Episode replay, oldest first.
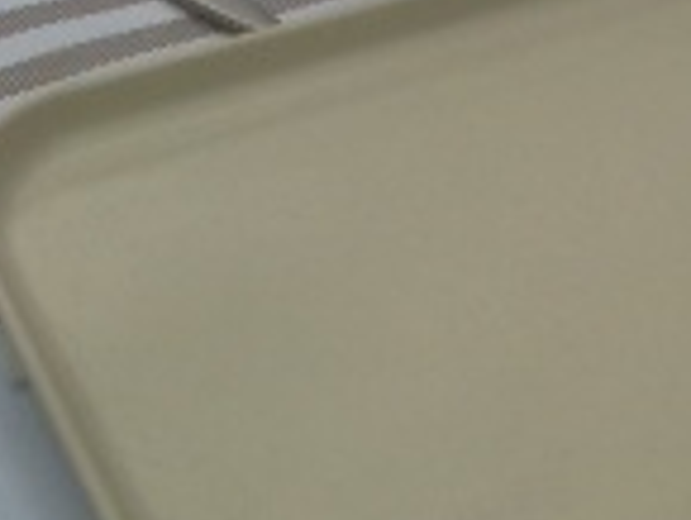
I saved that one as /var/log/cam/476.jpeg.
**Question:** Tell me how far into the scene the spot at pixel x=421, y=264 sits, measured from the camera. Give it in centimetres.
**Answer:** 21.7 cm.

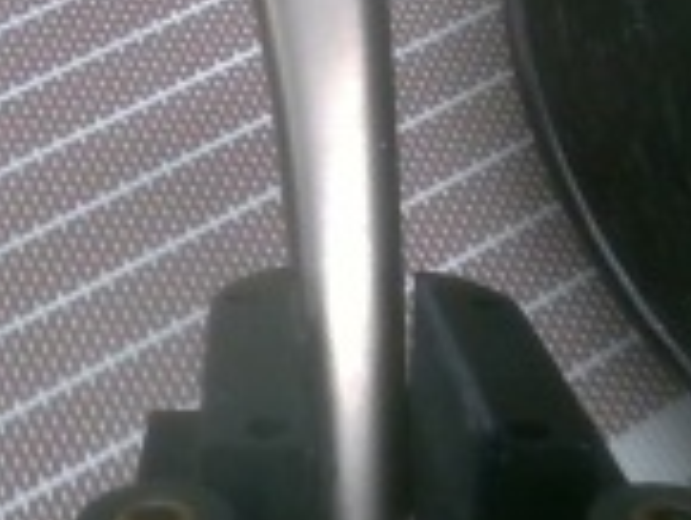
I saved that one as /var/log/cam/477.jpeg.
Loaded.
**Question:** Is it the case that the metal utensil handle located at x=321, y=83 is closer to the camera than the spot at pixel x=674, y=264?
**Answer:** Yes.

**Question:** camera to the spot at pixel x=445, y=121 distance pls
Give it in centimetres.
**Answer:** 18.4 cm.

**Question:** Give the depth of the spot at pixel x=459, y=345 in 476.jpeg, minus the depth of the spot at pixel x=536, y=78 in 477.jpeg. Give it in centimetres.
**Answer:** 4.2 cm.

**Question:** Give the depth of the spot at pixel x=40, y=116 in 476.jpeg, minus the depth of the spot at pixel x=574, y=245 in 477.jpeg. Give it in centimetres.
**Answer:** 3.9 cm.

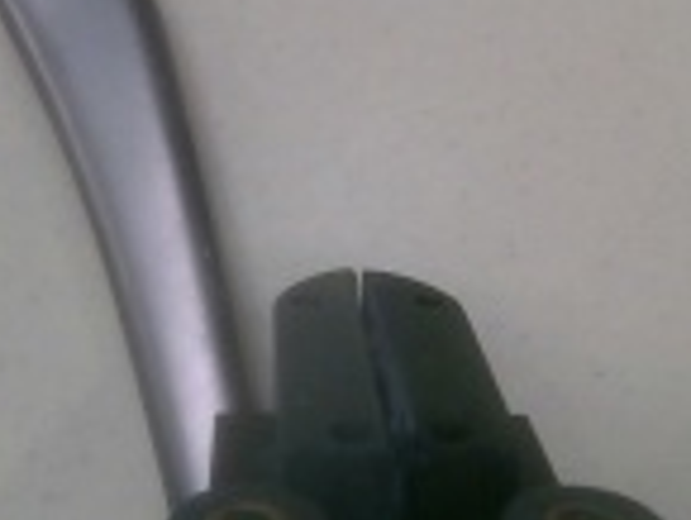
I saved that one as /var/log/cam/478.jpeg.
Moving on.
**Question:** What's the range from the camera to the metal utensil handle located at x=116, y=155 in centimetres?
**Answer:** 12.2 cm.

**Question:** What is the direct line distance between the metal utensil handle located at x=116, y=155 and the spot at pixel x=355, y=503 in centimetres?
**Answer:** 6.2 cm.

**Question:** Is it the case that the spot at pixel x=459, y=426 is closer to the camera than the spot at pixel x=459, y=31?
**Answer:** Yes.

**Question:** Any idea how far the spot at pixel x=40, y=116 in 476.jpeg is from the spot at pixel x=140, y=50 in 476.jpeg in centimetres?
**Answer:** 5.0 cm.

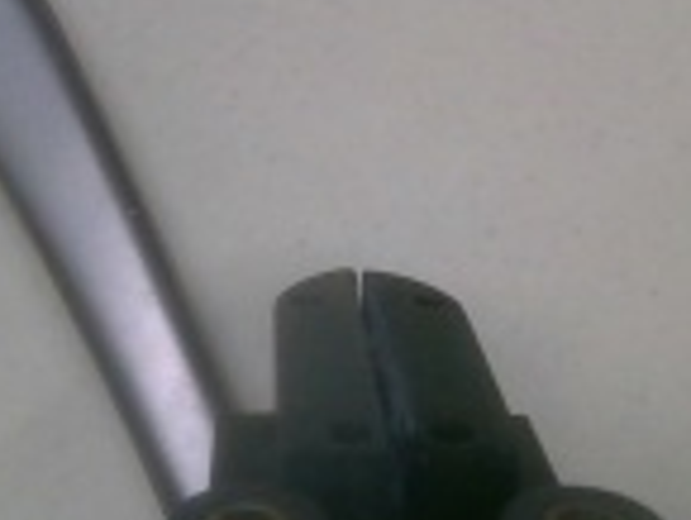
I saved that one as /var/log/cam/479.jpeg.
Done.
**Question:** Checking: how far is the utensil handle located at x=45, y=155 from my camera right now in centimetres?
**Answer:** 12.1 cm.

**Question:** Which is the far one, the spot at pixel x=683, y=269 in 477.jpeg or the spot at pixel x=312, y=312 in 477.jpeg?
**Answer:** The spot at pixel x=683, y=269 in 477.jpeg.

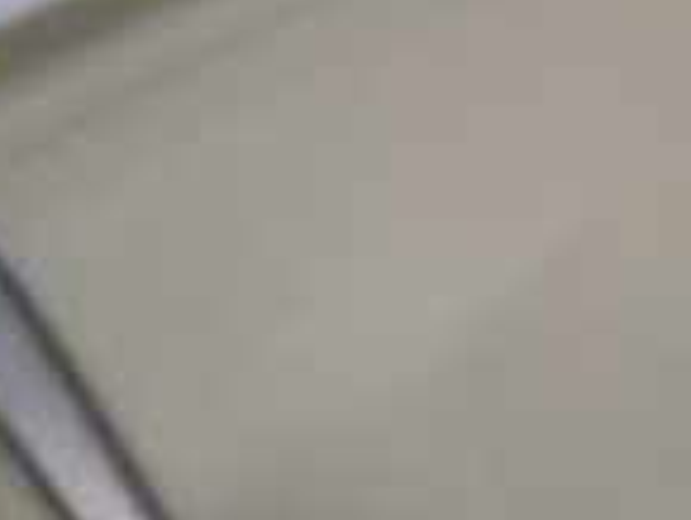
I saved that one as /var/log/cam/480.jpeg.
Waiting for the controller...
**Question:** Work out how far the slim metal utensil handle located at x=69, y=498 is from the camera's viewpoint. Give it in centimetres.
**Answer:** 13.9 cm.

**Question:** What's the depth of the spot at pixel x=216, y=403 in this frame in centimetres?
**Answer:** 15.0 cm.

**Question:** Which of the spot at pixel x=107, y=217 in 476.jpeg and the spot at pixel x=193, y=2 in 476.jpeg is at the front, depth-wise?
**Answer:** The spot at pixel x=107, y=217 in 476.jpeg.

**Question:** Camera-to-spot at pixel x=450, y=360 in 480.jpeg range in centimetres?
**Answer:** 15.9 cm.

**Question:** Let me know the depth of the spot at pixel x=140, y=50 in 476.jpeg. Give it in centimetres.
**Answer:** 26.1 cm.

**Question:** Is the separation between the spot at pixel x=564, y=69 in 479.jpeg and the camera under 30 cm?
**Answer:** Yes.

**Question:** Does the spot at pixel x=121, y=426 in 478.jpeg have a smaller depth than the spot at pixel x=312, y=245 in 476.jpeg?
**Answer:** Yes.

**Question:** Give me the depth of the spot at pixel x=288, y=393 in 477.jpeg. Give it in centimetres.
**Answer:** 8.6 cm.

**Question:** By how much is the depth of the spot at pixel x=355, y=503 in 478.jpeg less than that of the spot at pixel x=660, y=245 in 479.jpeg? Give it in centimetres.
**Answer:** 5.2 cm.

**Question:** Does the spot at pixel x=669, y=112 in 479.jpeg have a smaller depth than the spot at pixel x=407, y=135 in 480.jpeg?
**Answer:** Yes.

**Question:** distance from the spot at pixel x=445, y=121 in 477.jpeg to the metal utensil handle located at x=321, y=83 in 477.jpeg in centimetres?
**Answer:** 9.1 cm.

